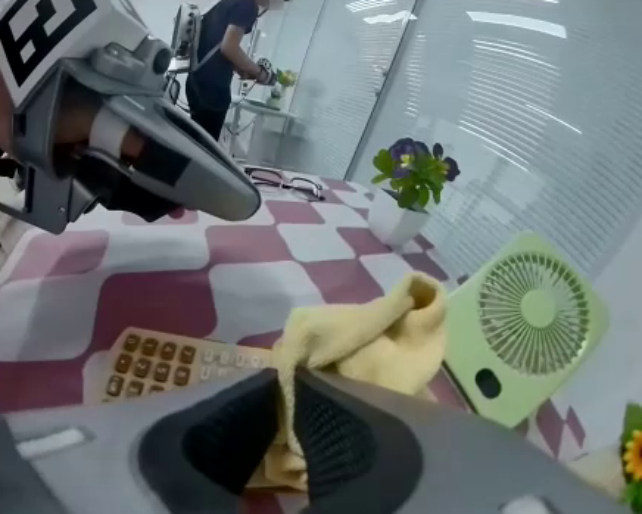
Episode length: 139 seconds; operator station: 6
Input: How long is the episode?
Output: 139 seconds
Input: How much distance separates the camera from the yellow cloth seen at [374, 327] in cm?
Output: approx. 11.8 cm
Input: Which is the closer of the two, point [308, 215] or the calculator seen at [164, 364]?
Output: the calculator seen at [164, 364]
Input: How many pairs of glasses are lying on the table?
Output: There is one pair of glasses on the table.
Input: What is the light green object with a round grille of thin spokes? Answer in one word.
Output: Fan
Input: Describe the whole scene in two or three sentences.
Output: A gripper holds a yellow cloth above a table with a pink and white checked covering. A calculator, a pair of glasses, a small potted plant and a green fan are on the table, and another gripper reaches in from the upper left. A person in dark clothes stands in the background near glass panels with blinds.
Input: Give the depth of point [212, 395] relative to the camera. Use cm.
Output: approx. 6.9 cm
